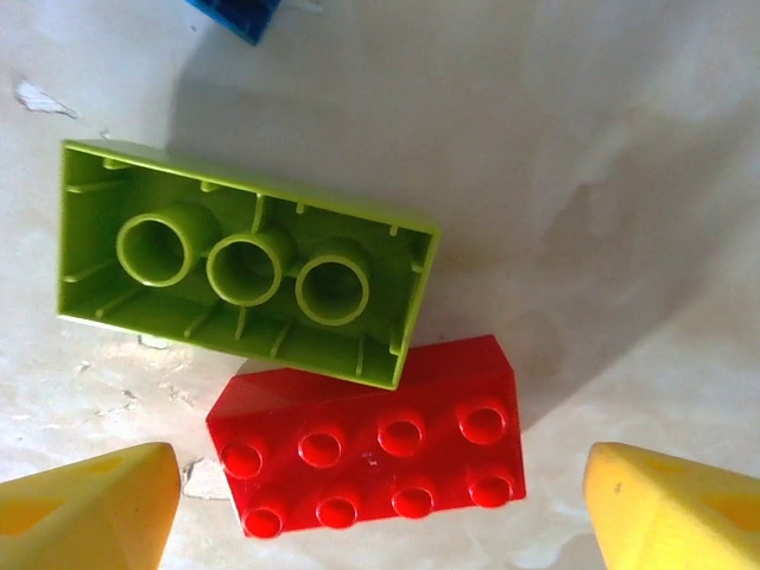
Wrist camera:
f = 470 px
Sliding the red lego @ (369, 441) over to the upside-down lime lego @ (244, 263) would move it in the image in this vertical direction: up.
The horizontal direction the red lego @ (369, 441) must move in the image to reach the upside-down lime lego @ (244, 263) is left.
